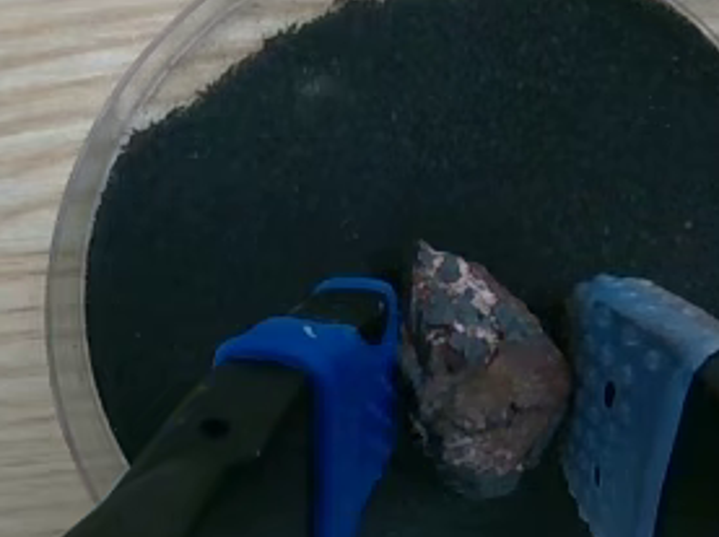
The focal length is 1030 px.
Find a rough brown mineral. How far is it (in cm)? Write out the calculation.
Position in the image: (489, 380)
Opposite edges: (401, 363), (568, 387)
Span in pixels = √((568 − 401)² + (387 − 363)²) = 169 px
True span ≈ 2.3 cm
Depth = focal length × true span ÷ span in pixels = 1030 × 2.3 ÷ 169 = 14.0 cm
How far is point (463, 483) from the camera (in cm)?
13.8
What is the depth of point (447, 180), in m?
0.120
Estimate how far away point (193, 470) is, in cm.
9.6
